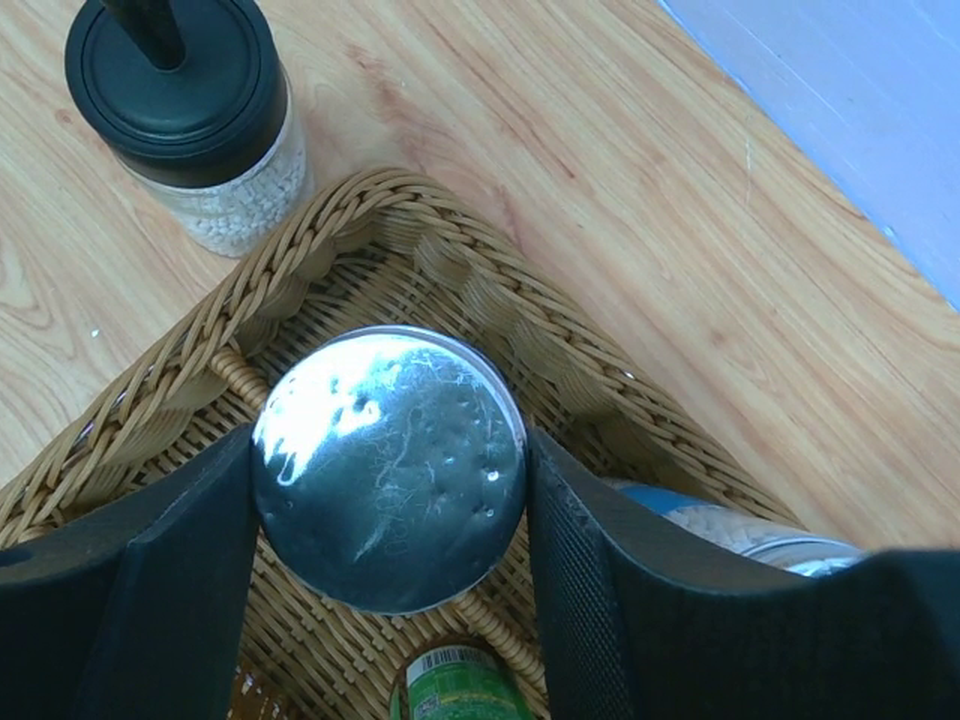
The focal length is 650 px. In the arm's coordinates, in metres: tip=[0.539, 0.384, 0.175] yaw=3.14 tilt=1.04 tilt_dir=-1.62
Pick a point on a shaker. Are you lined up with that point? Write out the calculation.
Shaker: pixel (389, 426)
Where the gripper would land if lowered vertically: (391, 440)
Error right in the image ≈ -0.001 m
Error up in the image ≈ 0.001 m
Image right, in the arm's axes = (cos(yaw), sin(yaw)) = (cos(3.14), sin(3.14)) = (-1.000, 0.002)
Image up, in the arm's axes = (-sin(yaw), cos(yaw)) = (-0.002, -1.000)
Move = error right × image right + error up × image up = -0.001 × (-1.000, 0.002) + 0.001 × (-0.002, -1.000) = (0.001, -0.001) m
Goal = tip + move = (0.539, 0.384) + (0.001, -0.001) = (0.540, 0.383) m
Length of the move = √(0.001² + (-0.001)²) = 0.001 m
Lined up (within 0.02 m)? 0.001 < 0.02, so yes
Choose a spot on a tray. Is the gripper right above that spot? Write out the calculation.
Tray: pixel (384, 255)
Where the gripper would land if lowered vertically: (391, 440)
Error right in the image ≈ 0.001 m
Error up in the image ≈ 0.086 m
Image right, in the arm's axes = (cos(yaw), sin(yaw)) = (cos(3.14), sin(3.14)) = (-1.000, 0.002)
Image up, in the arm's axes = (-sin(yaw), cos(yaw)) = (-0.002, -1.000)
Move = error right × image right + error up × image up = 0.001 × (-1.000, 0.002) + 0.086 × (-0.002, -1.000) = (-0.001, -0.086) m
Goal = tip + move = (0.539, 0.384) + (-0.001, -0.086) = (0.538, 0.298) m
Length of the move = √((-0.001)² + (-0.086)²) = 0.086 m
Lined up (within 0.02 m)? 0.086 ≥ 0.02, so no
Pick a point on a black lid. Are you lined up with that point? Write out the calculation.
Black lid: pixel (186, 119)
Where the gripper would land if lowered vertically: (391, 440)
Error right in the image ≈ -0.059 m
Error up in the image ≈ 0.094 m
Image right, in the arm's axes = (cos(yaw), sin(yaw)) = (cos(3.14), sin(3.14)) = (-1.000, 0.002)
Image up, in the arm's axes = (-sin(yaw), cos(yaw)) = (-0.002, -1.000)
Move = error right × image right + error up × image up = -0.059 × (-1.000, 0.002) + 0.094 × (-0.002, -1.000) = (0.059, -0.094) m
Goal = tip + move = (0.539, 0.384) + (0.059, -0.094) = (0.598, 0.290) m
Length of the move = √(0.059² + (-0.094)²) = 0.111 m
Lined up (within 0.02 m)? 0.111 ≥ 0.02, so no
